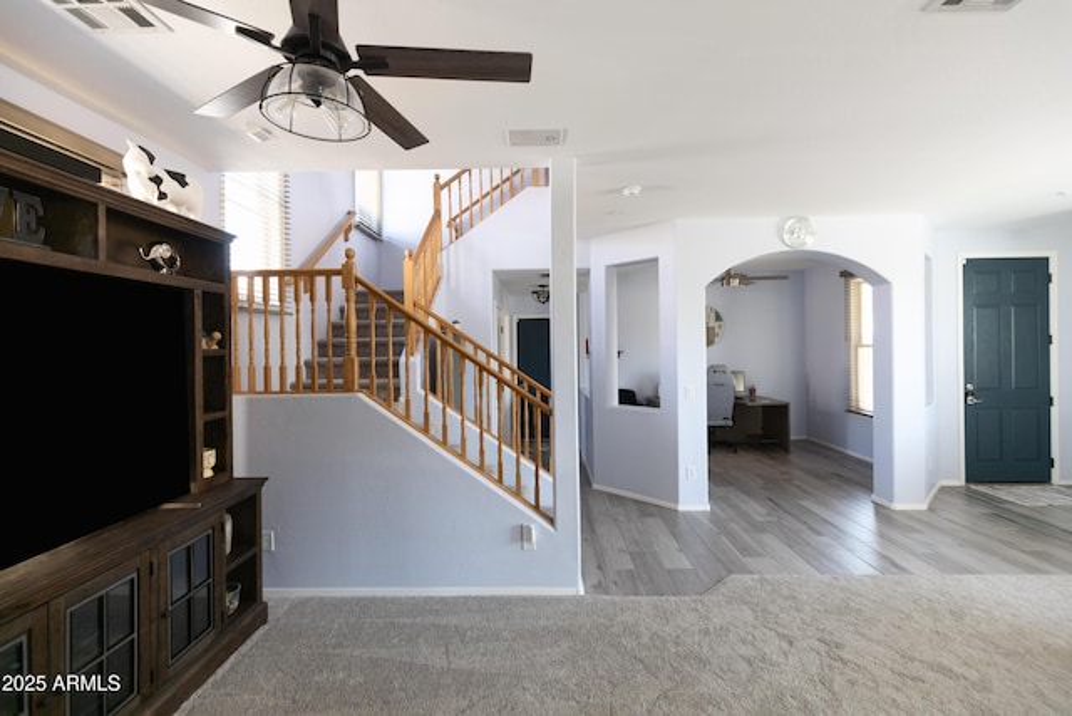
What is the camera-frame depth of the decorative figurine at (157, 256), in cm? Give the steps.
Opposite edges: (140, 257), (181, 257)
Actual span parallel to the image plane ≈ 18.2 cm
Span in the image = 181 - 140 = 41 px
Focal length ≈ 510 px
Depth = focal length × actual span / span in the image = 510 × 18.2 / 41 = 226.4 cm
